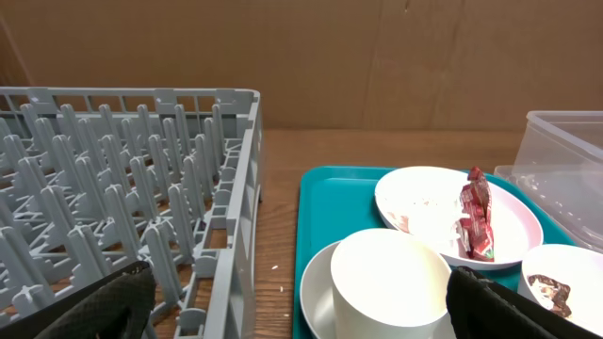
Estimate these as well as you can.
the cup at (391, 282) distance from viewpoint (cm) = 19.0
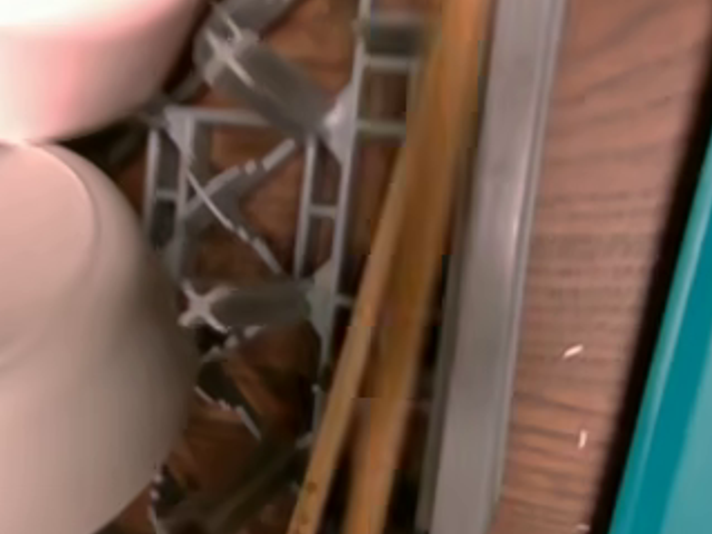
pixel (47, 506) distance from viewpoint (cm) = 14.5
